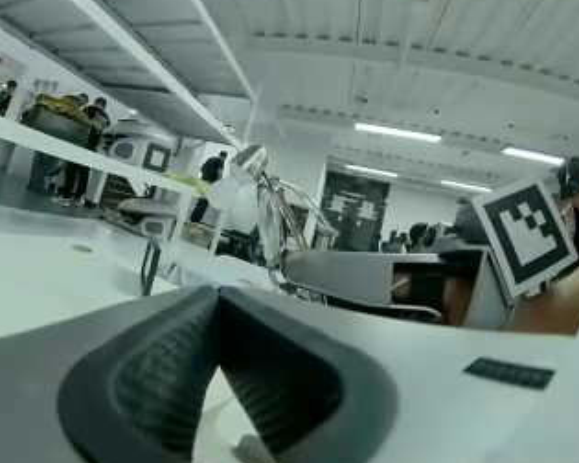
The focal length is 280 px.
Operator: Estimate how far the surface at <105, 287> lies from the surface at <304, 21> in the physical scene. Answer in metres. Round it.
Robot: Approximately 2.8 m.
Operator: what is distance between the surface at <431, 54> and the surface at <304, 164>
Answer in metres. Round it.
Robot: Estimated: 3.1 m.
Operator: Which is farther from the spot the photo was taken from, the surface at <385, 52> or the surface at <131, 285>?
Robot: The surface at <385, 52> is deeper.
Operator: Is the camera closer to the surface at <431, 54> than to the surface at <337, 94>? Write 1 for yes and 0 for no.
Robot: 1
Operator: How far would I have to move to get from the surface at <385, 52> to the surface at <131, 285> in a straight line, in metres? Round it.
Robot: Roughly 2.9 m.
